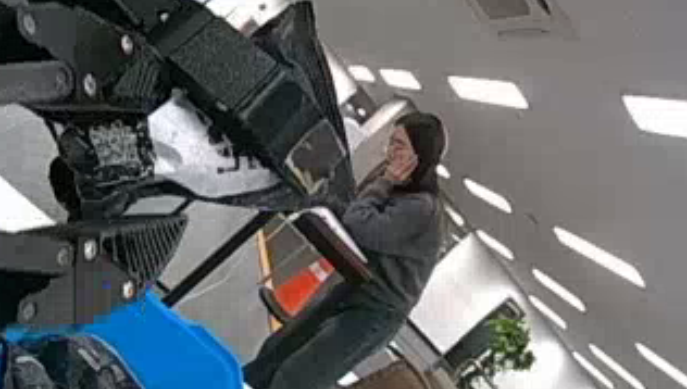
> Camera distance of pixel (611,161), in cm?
~351 cm.
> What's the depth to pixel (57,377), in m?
~0.36 m.
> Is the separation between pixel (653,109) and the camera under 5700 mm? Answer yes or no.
Yes.
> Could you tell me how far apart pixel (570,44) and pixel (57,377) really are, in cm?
~325 cm.
